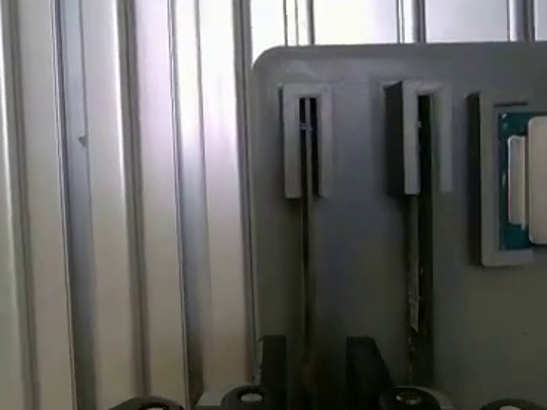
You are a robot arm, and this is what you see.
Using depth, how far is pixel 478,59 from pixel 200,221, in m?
approximately 0.11 m

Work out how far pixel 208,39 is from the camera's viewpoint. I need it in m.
approximately 0.20 m

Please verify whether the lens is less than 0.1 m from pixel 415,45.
no

